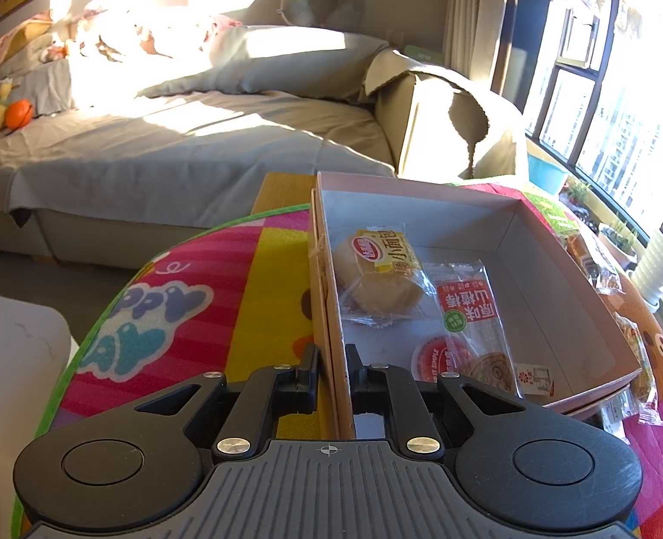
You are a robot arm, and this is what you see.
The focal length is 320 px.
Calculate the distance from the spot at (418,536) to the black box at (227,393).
The camera can't see the black box from here.

